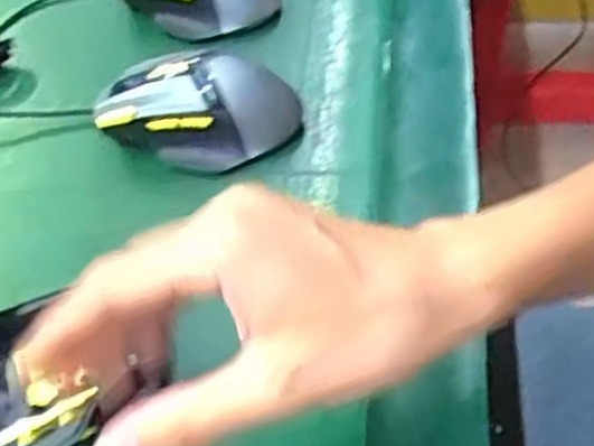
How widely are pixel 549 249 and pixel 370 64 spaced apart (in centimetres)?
24.0

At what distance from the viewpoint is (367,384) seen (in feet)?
0.865

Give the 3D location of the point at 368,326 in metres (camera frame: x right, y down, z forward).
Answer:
(0.023, 0.033, 0.261)

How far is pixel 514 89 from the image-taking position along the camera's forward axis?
1.377 metres

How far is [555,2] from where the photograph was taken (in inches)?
62.99

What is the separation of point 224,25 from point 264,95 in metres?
0.092

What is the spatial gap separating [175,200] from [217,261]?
0.649ft

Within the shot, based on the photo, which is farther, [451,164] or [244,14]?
[244,14]

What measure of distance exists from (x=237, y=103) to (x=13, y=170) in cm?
14.1

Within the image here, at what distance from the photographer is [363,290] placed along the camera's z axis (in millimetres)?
263

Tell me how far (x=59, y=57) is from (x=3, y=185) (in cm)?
11.8

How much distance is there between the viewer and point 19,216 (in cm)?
45.9

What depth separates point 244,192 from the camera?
0.287 meters

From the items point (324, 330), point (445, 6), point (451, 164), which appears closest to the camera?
point (324, 330)

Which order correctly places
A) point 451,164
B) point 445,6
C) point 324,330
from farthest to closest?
point 445,6, point 451,164, point 324,330

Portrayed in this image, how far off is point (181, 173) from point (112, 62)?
129mm

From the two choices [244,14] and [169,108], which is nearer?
[169,108]

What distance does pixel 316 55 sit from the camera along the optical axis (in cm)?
51.4

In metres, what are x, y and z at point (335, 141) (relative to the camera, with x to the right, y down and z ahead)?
(0.022, -0.047, 0.462)

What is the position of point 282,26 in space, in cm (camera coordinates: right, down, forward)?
(-1.0, -13.1, 53.2)

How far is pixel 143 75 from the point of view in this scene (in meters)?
0.461

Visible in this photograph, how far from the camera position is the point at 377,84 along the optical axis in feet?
1.617

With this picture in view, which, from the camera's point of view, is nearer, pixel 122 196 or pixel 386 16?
pixel 122 196
